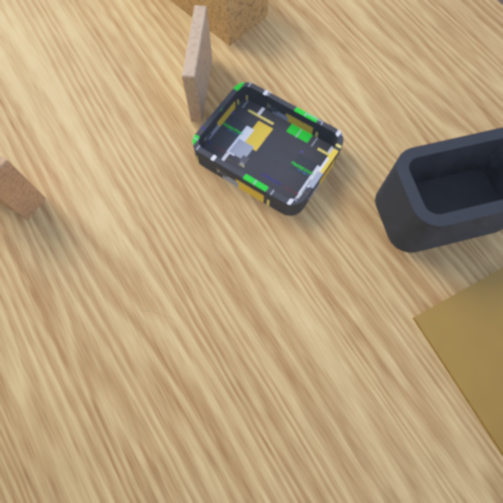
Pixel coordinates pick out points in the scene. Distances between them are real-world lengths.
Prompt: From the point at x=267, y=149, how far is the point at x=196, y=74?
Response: approx. 7.6 cm

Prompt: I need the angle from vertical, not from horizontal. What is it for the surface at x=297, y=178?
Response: approx. 90 deg

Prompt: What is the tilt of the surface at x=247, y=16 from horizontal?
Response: approx. 90 deg

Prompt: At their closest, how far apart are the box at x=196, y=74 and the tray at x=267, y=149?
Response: approx. 1.1 cm

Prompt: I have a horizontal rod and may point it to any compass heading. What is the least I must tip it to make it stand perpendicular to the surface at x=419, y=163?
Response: approx. 0 deg

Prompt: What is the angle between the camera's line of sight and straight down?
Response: approx. 20 deg

